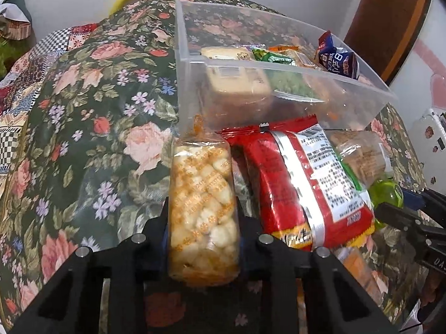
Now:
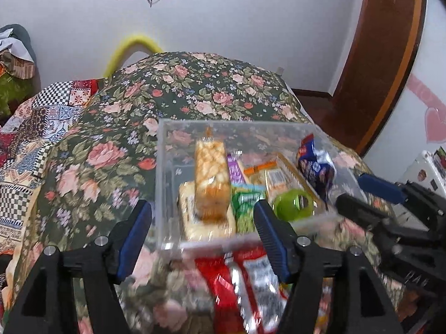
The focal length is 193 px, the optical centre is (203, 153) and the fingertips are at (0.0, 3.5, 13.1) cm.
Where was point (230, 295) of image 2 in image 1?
[278, 165]
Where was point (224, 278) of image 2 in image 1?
[266, 144]
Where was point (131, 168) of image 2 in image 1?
[140, 54]
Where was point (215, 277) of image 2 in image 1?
[253, 143]
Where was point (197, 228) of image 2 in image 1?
[225, 81]
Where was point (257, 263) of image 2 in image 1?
[308, 132]
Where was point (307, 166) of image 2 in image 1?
[329, 58]
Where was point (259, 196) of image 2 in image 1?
[291, 61]
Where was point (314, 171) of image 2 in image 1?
[336, 61]
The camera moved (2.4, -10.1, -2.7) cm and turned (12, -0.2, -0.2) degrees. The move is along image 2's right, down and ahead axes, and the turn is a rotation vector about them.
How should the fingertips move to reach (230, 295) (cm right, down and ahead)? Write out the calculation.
Match in image 1: (278, 165)
Lens distortion: too large to triangulate
Estimated depth ≈ 14.2 cm
Right of the camera ≈ 2.5 cm
Down from the camera ≈ 13.2 cm
Offset = (right, down, depth) − fingertips = (2.5, 13.2, 14.2) − (0.0, 3.5, 13.1) = (2.5, 9.7, 1.1) cm
If I closed now, would that point be between the fingertips? no
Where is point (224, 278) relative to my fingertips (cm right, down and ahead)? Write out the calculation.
Match in image 1: (266, 144)
Lens distortion: too large to triangulate
Estimated depth ≈ 15.6 cm
Right of the camera ≈ 2.0 cm
Down from the camera ≈ 12.0 cm
Offset = (right, down, depth) − fingertips = (2.0, 12.0, 15.6) − (0.0, 3.5, 13.1) = (2.0, 8.5, 2.5) cm
If I closed now, would that point be between the fingertips? no
